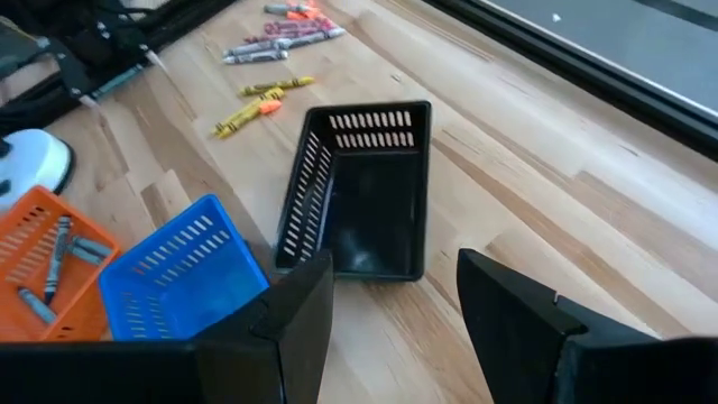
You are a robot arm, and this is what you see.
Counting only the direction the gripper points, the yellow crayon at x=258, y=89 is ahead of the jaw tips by 14 inches.
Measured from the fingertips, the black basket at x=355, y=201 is 9 inches away.
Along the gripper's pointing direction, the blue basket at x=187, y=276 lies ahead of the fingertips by 8 inches.
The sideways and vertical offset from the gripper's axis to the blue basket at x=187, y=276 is 7 inches left and 5 inches down.
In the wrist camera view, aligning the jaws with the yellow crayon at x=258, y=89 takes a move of 6 inches left and 1 inch up.
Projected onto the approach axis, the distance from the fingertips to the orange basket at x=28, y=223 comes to 9 inches.
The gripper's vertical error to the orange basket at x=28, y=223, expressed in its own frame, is 4 inches down.
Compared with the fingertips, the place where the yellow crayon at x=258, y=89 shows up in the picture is higher.
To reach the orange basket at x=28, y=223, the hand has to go left.
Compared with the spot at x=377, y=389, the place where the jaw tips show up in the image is higher.
